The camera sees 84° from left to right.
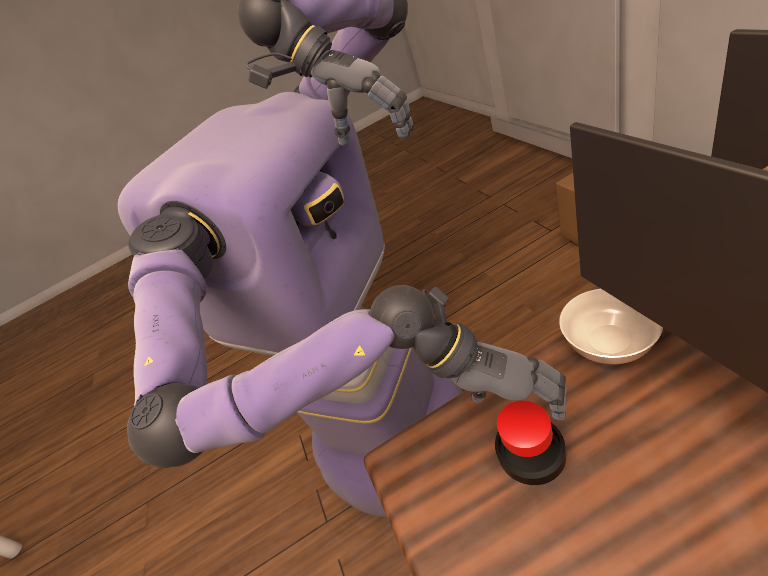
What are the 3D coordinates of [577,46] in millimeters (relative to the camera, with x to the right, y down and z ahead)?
(914, -1141, 2008)

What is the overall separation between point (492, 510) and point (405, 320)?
13.88 inches

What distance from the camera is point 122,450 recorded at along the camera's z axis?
2.058 m

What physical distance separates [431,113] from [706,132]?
2.471 meters

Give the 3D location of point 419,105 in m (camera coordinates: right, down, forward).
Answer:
(0.338, -1.737, 4.047)

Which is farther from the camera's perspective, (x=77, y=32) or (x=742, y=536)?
(x=77, y=32)

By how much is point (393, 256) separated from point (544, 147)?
3.943ft

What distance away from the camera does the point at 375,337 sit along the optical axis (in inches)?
17.42

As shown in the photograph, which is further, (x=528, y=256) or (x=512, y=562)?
(x=528, y=256)

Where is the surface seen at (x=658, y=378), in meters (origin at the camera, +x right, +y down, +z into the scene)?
(0.425, 0.140, 0.658)

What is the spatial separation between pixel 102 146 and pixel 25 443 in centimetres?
223.5

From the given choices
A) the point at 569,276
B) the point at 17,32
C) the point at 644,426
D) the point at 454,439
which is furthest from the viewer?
the point at 17,32

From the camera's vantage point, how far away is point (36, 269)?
11.848ft

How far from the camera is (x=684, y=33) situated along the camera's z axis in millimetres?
1553

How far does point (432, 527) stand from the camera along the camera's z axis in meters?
0.617

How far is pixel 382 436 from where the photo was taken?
47.35 inches

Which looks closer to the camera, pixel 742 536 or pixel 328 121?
pixel 742 536

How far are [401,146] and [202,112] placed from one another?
1.672 m

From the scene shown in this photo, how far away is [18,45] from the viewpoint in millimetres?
2896

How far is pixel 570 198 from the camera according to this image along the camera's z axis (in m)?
1.851

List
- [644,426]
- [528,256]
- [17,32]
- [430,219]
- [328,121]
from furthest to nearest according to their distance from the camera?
[17,32] > [430,219] > [528,256] > [328,121] > [644,426]

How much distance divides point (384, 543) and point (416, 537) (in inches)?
33.59

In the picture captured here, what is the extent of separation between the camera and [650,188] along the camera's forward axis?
412 millimetres
